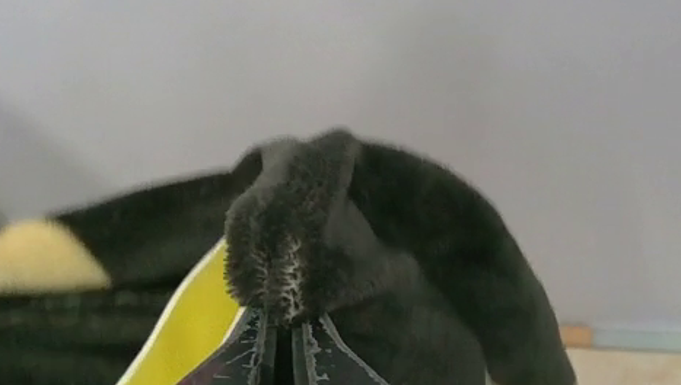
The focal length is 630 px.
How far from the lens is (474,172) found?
24.45 inches

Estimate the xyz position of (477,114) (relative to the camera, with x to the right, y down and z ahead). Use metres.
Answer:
(0.121, -0.069, 0.571)

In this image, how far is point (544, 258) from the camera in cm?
68.7

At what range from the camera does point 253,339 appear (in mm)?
107

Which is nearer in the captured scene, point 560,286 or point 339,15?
point 339,15

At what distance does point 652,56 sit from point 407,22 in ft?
0.62

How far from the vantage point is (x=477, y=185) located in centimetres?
63.3

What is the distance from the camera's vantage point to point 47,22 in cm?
60.4

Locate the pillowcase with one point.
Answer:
(328, 226)

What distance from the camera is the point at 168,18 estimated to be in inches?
22.51

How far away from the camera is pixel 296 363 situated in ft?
0.32

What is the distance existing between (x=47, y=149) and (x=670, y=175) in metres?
0.67

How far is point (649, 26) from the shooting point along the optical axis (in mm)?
481

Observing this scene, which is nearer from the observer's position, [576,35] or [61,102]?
[576,35]

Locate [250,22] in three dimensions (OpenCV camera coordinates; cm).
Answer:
(-8.0, -14.9, 55.6)

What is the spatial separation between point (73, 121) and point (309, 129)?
0.28m

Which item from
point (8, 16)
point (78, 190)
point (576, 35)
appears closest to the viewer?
point (576, 35)

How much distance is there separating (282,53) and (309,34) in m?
0.04
